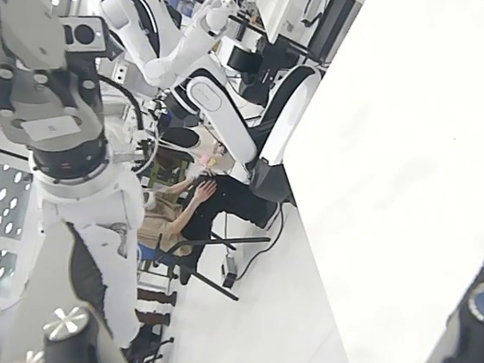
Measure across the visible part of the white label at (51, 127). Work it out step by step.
Actual size: about 4.1 cm
Endpoints: (25, 131), (78, 124)
Size in the image = sqrt((78 - 25)^2 + (131 - 124)^2) = 53 px
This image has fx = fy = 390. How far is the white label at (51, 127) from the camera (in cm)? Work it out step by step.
Distance = focal length * actual size / size in the image = 390 * 4.1 / 53 = 30.2 cm
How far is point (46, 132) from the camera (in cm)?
30.8
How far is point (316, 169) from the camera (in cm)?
52.0
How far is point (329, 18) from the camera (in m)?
2.512
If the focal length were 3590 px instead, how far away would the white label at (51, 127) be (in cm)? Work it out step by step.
Distance = focal length * actual size / size in the image = 3590 * 4.1 / 53 = 277.7 cm
